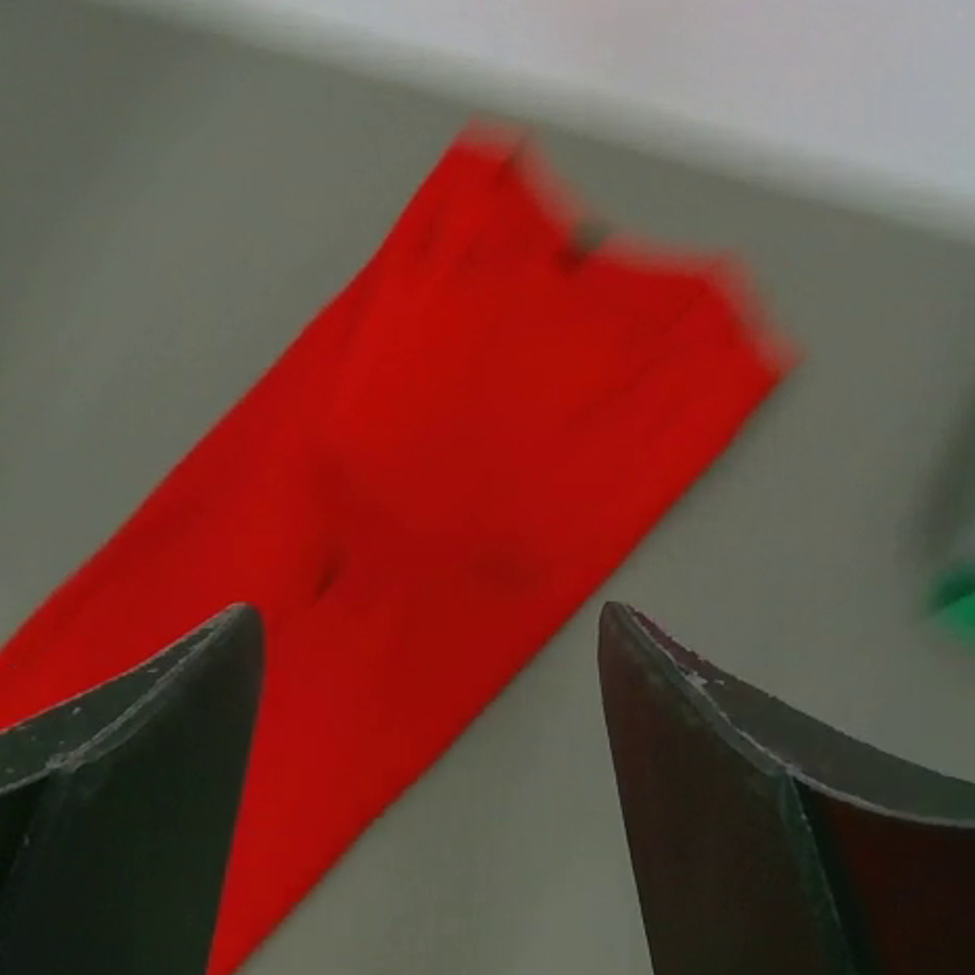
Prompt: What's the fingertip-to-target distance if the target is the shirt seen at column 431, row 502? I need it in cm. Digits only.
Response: 27.0

